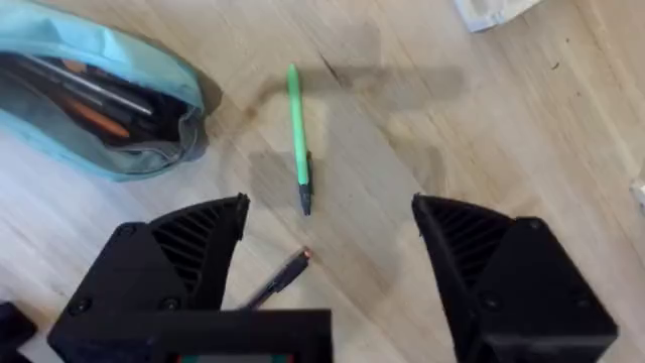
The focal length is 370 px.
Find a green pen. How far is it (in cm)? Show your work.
Pixel: (303, 155)
Opposite edges: (292, 63), (308, 214)
Span in the image = √((308 - 292)² + (214 - 63)²) = 152 px
Actual span ≈ 14.7 cm
Depth = focal length · actual span / span in the image = 370 · 14.7 / 152 = 35.8 cm
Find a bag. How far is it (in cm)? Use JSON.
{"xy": [122, 127], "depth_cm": 32.0}
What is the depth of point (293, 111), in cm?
35.0
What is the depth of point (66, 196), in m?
0.360
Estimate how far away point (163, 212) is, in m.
0.371
